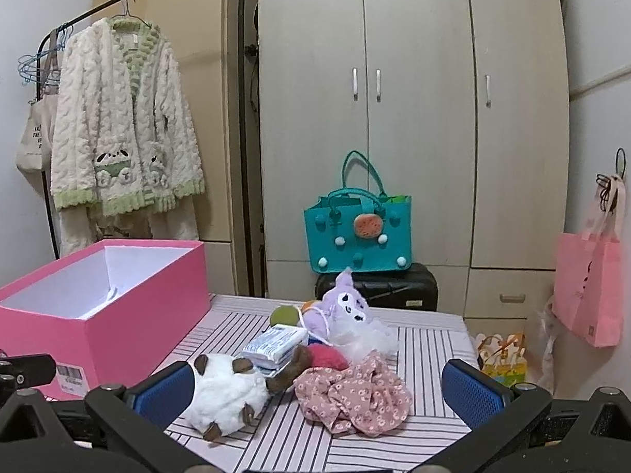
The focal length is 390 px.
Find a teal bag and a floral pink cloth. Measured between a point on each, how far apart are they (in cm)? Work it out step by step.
Teal bag: at (361, 230), depth ≈ 101.3 cm
Floral pink cloth: at (366, 398), depth ≈ 31.8 cm
Offset in the image plane ≈ 24.0 cm
Depth offset = 101.3 - 31.8 = 69.5 cm
Distance = √(offset in the image plane² + depth offset²) = √(24.0² + 69.5²) = 73.5 cm
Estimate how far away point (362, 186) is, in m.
1.166
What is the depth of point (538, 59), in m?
0.920
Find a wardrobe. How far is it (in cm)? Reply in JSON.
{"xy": [418, 50], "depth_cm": 99.8}
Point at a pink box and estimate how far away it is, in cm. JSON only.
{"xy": [110, 307], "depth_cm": 35.0}
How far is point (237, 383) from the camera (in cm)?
30.9
